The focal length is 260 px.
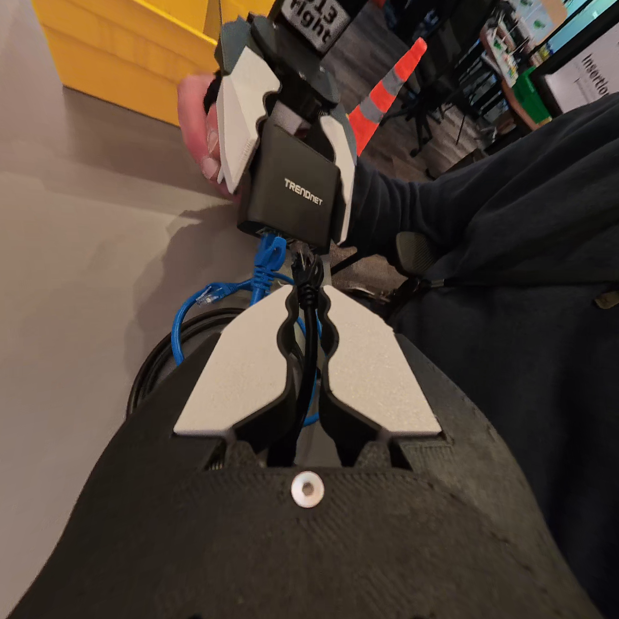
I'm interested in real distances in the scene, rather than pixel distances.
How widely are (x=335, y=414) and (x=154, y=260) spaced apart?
241 mm

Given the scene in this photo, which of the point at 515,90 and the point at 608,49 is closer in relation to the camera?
the point at 608,49

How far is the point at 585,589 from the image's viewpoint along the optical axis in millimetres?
193

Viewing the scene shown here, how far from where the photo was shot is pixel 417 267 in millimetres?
356

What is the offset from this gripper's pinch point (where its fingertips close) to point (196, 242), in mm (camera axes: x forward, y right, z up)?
(126, -117, 59)

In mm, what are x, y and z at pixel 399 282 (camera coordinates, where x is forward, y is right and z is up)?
(1607, 560, 165)

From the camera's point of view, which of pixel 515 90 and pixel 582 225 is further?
pixel 515 90

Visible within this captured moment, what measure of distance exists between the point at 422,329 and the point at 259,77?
0.885 feet

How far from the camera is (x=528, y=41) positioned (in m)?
2.175

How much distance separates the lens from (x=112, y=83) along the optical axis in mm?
247

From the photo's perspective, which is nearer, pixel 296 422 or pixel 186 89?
pixel 296 422

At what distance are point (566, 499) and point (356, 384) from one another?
0.248 metres

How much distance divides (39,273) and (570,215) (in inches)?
17.64

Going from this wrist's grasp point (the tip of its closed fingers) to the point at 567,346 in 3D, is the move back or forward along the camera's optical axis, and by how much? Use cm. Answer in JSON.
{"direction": "forward", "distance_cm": 7.2}

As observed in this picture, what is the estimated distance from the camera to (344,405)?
68 mm

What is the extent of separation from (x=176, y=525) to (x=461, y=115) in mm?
4643

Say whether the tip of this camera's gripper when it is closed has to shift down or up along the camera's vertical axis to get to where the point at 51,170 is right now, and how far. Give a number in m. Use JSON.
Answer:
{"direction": "up", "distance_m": 0.108}

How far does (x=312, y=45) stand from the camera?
0.196 m

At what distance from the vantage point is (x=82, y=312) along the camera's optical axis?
0.665 ft

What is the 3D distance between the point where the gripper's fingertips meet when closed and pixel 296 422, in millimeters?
67

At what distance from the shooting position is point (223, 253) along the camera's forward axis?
281mm

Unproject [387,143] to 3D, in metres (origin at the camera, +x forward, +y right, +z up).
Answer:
(2.125, 0.634, 1.357)

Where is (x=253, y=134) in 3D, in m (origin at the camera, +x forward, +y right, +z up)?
(0.125, -0.027, 0.084)

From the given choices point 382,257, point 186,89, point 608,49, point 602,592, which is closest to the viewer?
point 186,89

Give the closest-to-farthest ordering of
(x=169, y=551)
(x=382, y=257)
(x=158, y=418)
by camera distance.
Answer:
(x=169, y=551)
(x=158, y=418)
(x=382, y=257)

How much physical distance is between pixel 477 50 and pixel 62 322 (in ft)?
11.729

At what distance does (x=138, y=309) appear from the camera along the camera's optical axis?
223 mm
